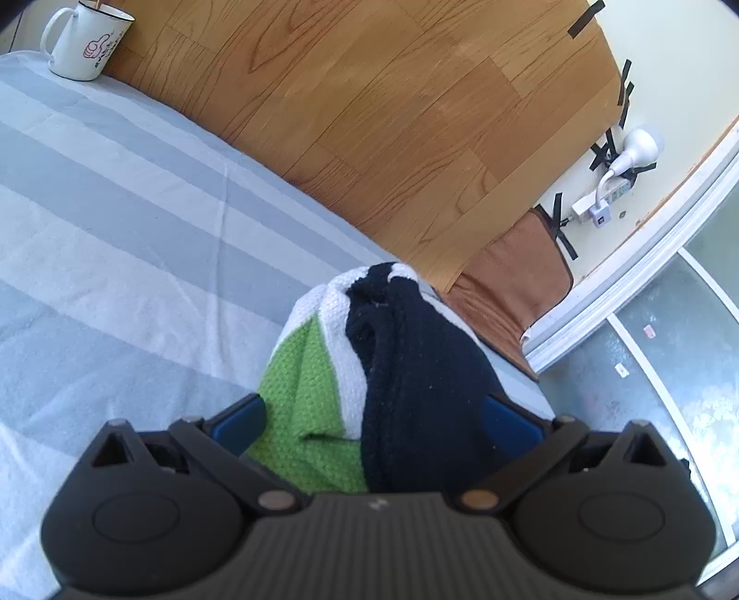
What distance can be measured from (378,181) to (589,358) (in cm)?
64.6

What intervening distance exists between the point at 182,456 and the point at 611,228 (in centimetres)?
89.7

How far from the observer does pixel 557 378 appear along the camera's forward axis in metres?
0.77

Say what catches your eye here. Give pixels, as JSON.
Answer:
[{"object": "garment", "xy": [407, 369]}]

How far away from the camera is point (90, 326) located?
0.12 m

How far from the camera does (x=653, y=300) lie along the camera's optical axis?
2.094 feet

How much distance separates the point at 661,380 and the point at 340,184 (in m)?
0.77

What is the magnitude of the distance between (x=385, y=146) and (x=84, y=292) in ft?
1.35

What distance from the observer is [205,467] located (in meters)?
0.07

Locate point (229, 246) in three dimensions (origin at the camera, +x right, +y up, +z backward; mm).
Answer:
(-110, 54, -237)

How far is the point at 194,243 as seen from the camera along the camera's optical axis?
0.680ft

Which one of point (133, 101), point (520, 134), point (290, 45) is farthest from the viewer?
point (520, 134)

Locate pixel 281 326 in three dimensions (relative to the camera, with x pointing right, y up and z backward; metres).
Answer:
(-0.064, -0.005, -0.226)

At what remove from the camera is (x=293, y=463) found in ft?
0.41

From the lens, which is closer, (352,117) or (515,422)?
(515,422)

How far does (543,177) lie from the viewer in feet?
1.67

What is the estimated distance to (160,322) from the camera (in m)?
0.15

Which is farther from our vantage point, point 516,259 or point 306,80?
point 516,259
